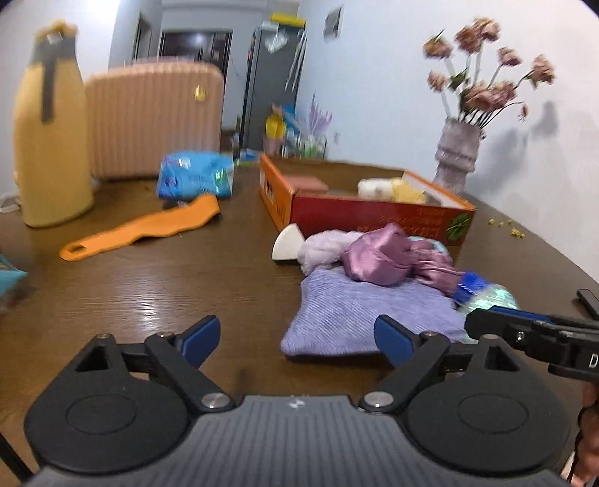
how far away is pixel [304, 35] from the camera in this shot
About 243.2 cm from the camera.
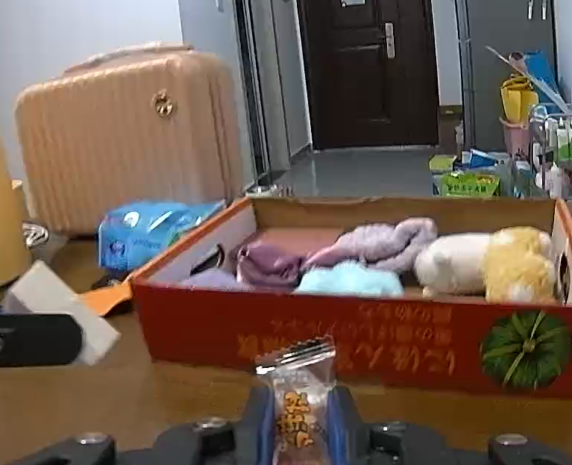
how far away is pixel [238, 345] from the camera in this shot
About 39.2 cm from the camera.
